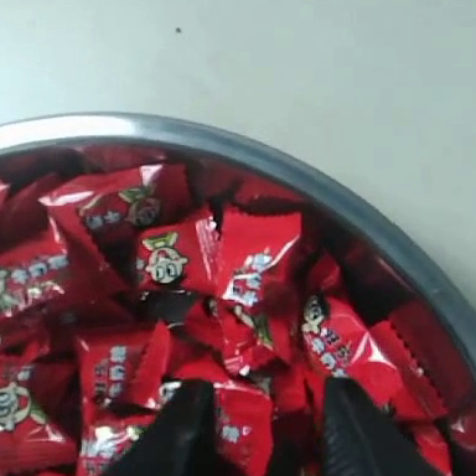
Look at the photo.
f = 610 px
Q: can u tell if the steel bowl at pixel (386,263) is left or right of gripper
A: Right.
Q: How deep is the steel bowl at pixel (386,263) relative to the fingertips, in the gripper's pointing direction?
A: 38 mm.
